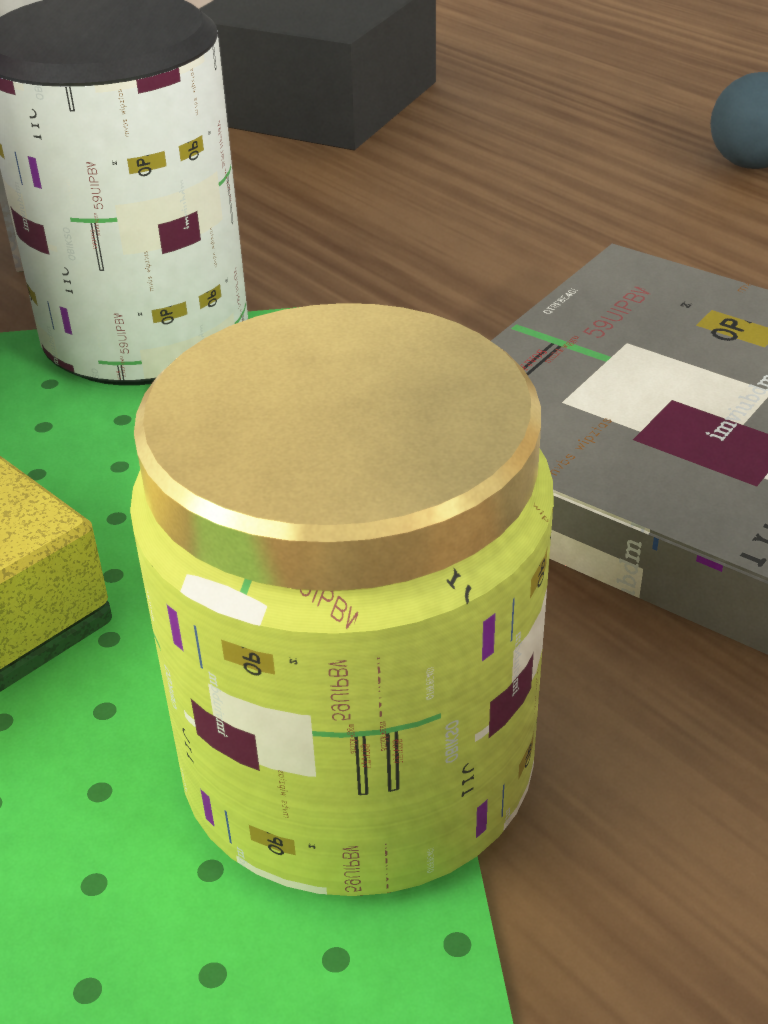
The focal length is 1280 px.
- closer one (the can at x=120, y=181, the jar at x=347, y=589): the jar
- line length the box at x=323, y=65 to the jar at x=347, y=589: 16 in
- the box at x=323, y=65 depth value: 22 in
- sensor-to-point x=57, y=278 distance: 16 in
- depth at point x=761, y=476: 14 in
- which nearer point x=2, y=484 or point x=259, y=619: point x=259, y=619
